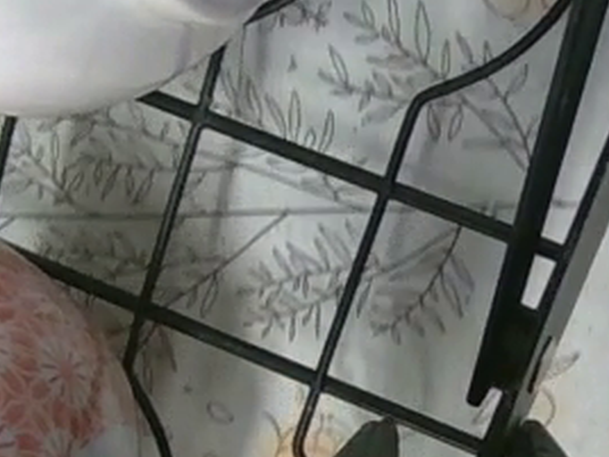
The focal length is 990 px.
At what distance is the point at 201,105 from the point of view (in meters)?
0.201

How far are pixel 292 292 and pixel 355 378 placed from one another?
2.1cm

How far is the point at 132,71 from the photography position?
128mm

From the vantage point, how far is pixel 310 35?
19.3 centimetres

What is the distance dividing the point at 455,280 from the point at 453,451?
3.4 centimetres

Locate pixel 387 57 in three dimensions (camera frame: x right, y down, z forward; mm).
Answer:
(16, -32, 187)

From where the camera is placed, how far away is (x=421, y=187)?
186 millimetres

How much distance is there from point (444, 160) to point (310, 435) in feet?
0.203

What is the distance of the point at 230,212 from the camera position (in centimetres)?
20.2

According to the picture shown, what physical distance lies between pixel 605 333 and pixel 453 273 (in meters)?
0.031

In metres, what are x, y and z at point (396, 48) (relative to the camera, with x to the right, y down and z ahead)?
(0.018, -0.033, 0.186)

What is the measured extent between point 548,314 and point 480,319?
0.016 metres

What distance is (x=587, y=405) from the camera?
17.7 cm

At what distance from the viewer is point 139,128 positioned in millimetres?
208

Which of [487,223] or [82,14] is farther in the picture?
[487,223]

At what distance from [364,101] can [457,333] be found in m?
0.047

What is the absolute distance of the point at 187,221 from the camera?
0.205 metres

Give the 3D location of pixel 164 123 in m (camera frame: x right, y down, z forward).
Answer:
(-0.027, -0.020, 0.205)

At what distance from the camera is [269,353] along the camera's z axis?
200 millimetres
